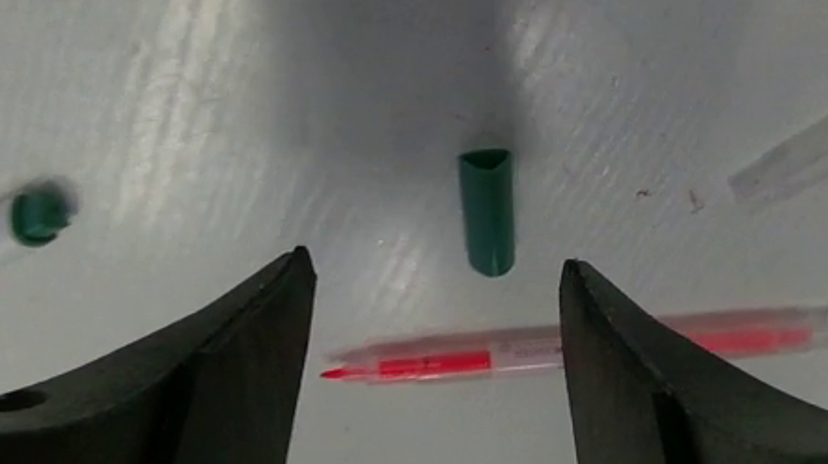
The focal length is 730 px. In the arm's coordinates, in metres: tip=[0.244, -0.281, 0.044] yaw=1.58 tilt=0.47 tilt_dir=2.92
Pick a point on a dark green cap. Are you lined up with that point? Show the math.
Dark green cap: pixel (487, 170)
Spot straight below the gripper: (426, 200)
Offset right in the picture ≈ 0.013 m
Offset up in the picture ≈ 0.011 m
Picture right, in the arm's axes = (cos(yaw), sin(yaw)) = (cos(1.58), sin(1.58)) = (-0.009, 1.000)
Picture up, in the arm's axes = (-sin(yaw), cos(yaw)) = (-1.000, -0.009)
Move = offset right × picture right + offset up × picture up = 0.013 × (-0.009, 1.000) + 0.011 × (-1.000, -0.009) = (-0.011, 0.013) m
New position = tip + move = (0.244, -0.281) + (-0.011, 0.013) = (0.233, -0.268) m
Length of the move = √((-0.011)² + 0.013²) = 0.017 m
Lined up (within 0.02 m)? 0.017 < 0.02, so yes
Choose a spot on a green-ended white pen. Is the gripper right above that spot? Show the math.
Green-ended white pen: pixel (23, 222)
Spot straight below the gripper: (426, 200)
Offset right in the picture ≈ -0.092 m
Offset up in the picture ≈ 0.002 m
Picture right, in the arm's axes = (cos(yaw), sin(yaw)) = (cos(1.58), sin(1.58)) = (-0.009, 1.000)
Picture up, in the arm's axes = (-sin(yaw), cos(yaw)) = (-1.000, -0.009)
Move = offset right × picture right + offset up × picture up = -0.092 × (-0.009, 1.000) + 0.002 × (-1.000, -0.009) = (-0.001, -0.092) m
New position = tip + move = (0.244, -0.281) + (-0.001, -0.092) = (0.243, -0.373) m
Length of the move = √((-0.001)² + (-0.092)²) = 0.092 m
Lined up (within 0.02 m)? 0.092 ≥ 0.02, so no
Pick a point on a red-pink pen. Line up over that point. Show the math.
Red-pink pen: pixel (763, 330)
Spot straight below the gripper: (426, 200)
Offset right in the picture ≈ 0.098 m
Offset up in the picture ≈ -0.047 m
Picture right, in the arm's axes = (cos(yaw), sin(yaw)) = (cos(1.58), sin(1.58)) = (-0.009, 1.000)
Picture up, in the arm's axes = (-sin(yaw), cos(yaw)) = (-1.000, -0.009)
Move = offset right × picture right + offset up × picture up = 0.098 × (-0.009, 1.000) + (-0.047) × (-1.000, -0.009) = (0.046, 0.098) m
New position = tip + move = (0.244, -0.281) + (0.046, 0.098) = (0.290, -0.183) m
Length of the move = √(0.046² + 0.098²) = 0.108 m
Lined up before the move (within 0.02 m)? 0.108 ≥ 0.02, so no
